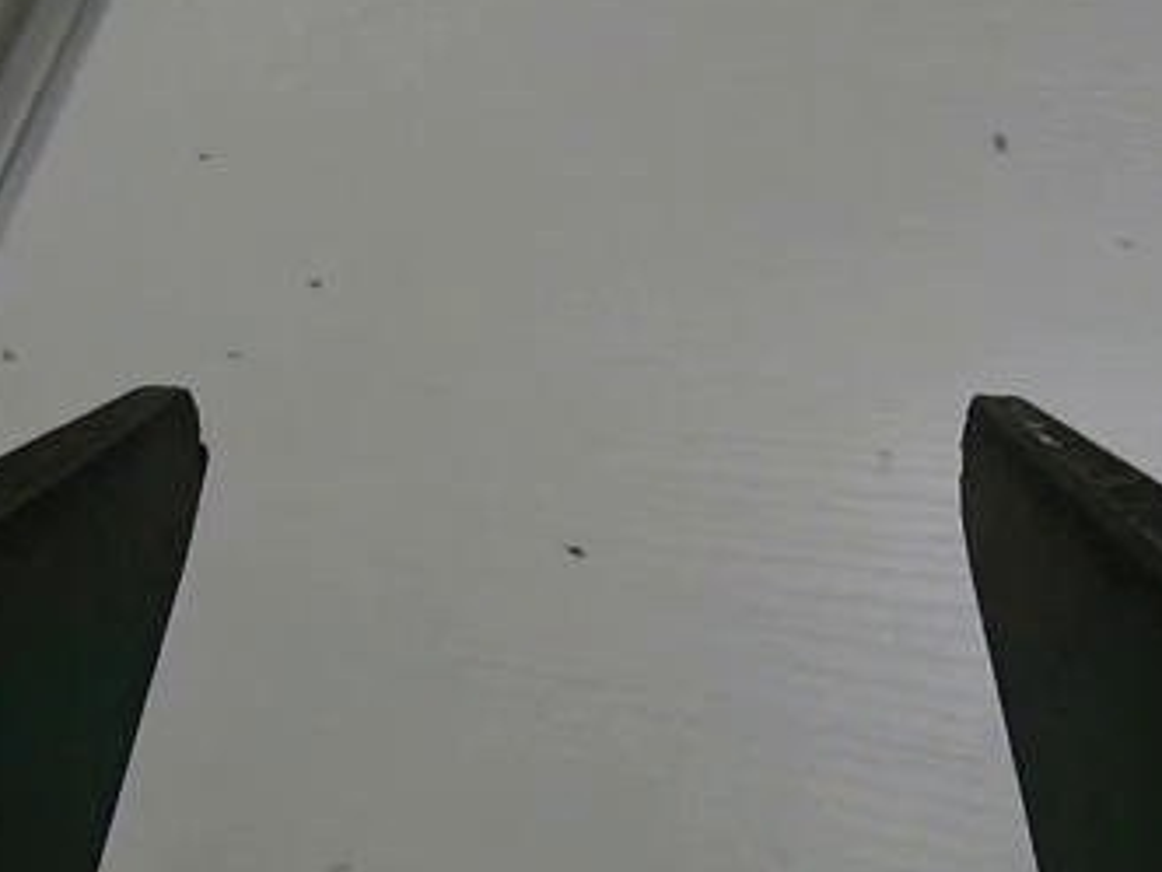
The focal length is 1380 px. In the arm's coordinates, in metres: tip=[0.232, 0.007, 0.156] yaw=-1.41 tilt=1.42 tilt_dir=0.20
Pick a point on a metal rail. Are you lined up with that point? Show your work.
Metal rail: at (50, 85)
Spot straight below the gripper: (750, 734)
Error right in the image ≈ -0.209 m
Error up in the image ≈ 0.202 m
Image right, in the arm's axes = (cos(yaw), sin(yaw)) = (cos(-1.41), sin(-1.41)) = (0.160, -0.987)
Image up, in the arm's axes = (-sin(yaw), cos(yaw)) = (0.987, 0.160)
Move = error right × image right + error up × image up = -0.209 × (0.160, -0.987) + 0.202 × (0.987, 0.160) = (0.166, 0.239) m
Goal = tip + move = (0.232, 0.007) + (0.166, 0.239) = (0.398, 0.246) m
Distance to move = √(0.166² + 0.239²) = 0.291 m
Lined up (within 0.02 m)? 0.291 ≥ 0.02, so no
